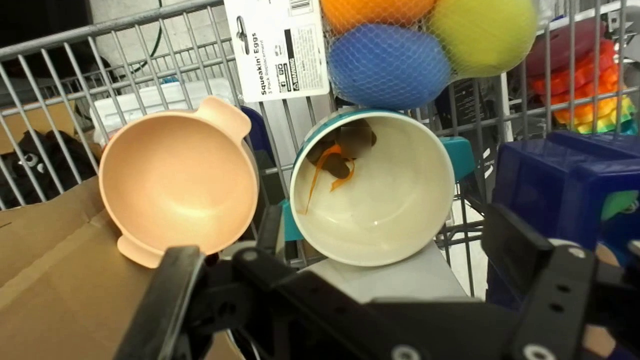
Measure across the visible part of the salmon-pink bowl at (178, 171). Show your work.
Physical size ≈ 12.1 cm
Edges: (105, 205), (255, 162)
Size in the image = √((255 - 105)² + (205 - 162)²) = 156 px
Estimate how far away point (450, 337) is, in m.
0.085
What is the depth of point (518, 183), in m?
0.286
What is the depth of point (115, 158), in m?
0.281
